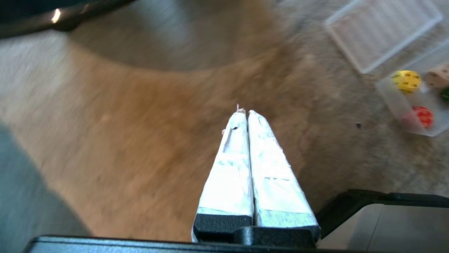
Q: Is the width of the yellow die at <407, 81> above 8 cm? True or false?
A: false
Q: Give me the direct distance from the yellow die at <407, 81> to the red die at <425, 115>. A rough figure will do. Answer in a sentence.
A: The yellow die at <407, 81> and the red die at <425, 115> sit about 10 cm from each other.
